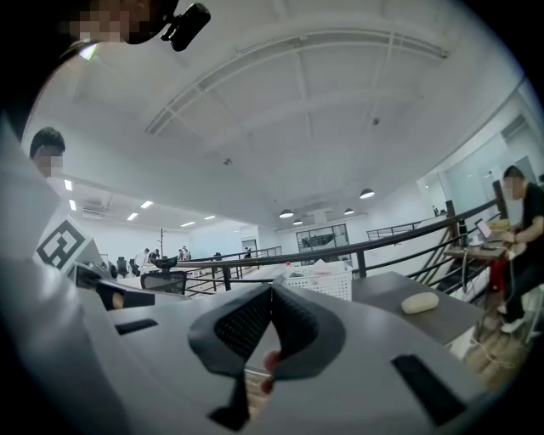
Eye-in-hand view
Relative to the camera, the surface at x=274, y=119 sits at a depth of 234.1 cm.
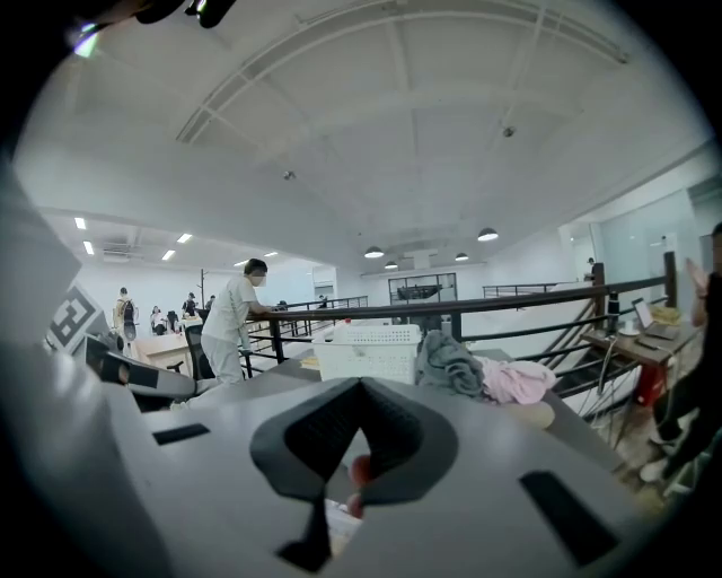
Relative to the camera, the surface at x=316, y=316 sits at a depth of 122.0 cm.
